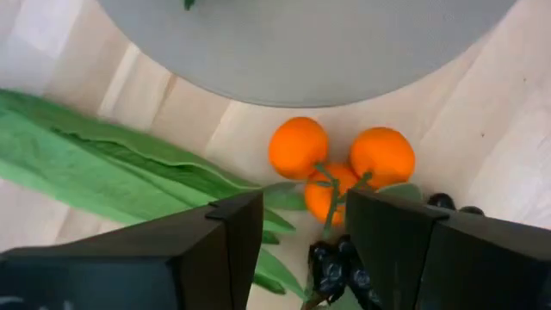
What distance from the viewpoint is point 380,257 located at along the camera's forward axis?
8.4 centimetres

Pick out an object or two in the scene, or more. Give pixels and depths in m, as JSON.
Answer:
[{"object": "oranges", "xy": [340, 168], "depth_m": 0.196}]

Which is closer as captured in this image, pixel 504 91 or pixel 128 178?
pixel 128 178

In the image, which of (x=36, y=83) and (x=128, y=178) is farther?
(x=36, y=83)

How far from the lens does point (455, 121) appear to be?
0.225 metres

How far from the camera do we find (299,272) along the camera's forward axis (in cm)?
22.4

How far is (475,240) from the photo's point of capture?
0.051 m

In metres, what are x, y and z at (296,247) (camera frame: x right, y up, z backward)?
(0.015, -0.073, -0.225)

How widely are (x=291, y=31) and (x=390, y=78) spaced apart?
0.089m

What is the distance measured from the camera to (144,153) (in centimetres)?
20.0

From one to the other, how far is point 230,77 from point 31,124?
0.141 m

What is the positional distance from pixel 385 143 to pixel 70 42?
0.262 m

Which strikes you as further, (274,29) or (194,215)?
(274,29)

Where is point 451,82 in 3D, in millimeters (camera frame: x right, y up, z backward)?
(140, 61, -223)

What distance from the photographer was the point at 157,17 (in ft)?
0.759

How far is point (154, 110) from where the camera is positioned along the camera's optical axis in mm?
227

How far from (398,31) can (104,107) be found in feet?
0.807

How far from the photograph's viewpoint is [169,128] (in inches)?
8.93
